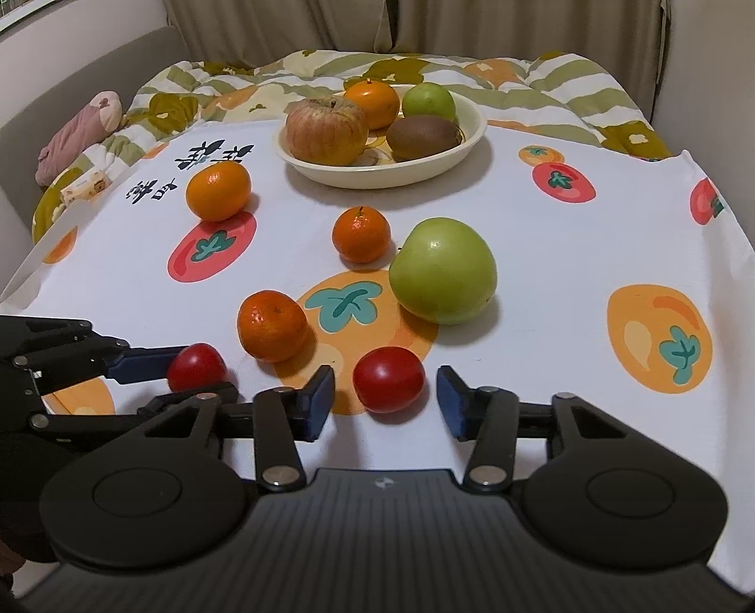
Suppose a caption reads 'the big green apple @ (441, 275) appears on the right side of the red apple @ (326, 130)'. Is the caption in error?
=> no
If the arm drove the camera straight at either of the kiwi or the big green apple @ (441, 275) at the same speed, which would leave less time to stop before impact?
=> the big green apple
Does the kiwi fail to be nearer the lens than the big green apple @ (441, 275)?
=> yes
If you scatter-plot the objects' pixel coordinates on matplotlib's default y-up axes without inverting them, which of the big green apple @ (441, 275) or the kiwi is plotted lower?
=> the kiwi
